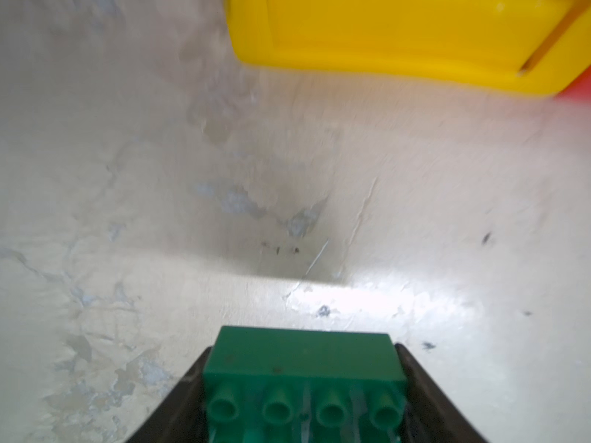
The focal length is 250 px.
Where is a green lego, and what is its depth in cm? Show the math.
Pixel: (319, 385)
Opposite edges: (204, 384), (406, 384)
Span in pixels = 406 - 204 = 202 px
Physical span ~ 6.3 cm
Depth = focal length * physical span / span in pixels = 250 * 6.3 / 202 = 7.8 cm
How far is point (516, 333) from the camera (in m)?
0.141
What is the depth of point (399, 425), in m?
0.080
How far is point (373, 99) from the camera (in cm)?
12.3
